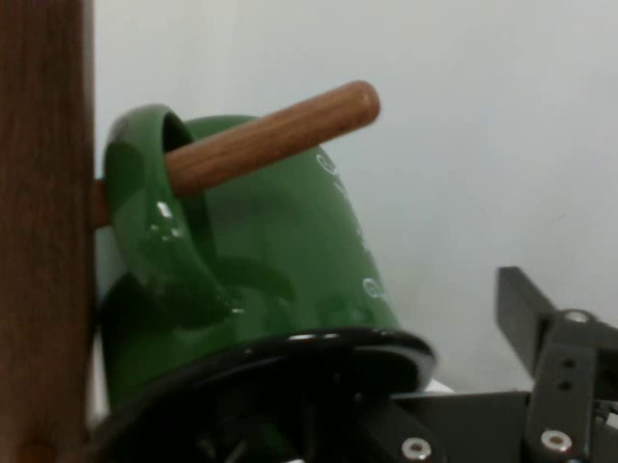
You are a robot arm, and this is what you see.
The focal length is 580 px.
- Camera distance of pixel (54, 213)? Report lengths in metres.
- 0.116 metres
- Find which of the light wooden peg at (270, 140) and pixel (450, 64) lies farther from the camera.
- pixel (450, 64)
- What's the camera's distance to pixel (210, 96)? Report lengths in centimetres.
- 80.2 centimetres
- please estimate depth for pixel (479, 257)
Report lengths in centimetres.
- 80.3 centimetres
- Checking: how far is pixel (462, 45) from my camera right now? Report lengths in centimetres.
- 64.7 centimetres
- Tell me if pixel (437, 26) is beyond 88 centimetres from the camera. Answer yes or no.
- no
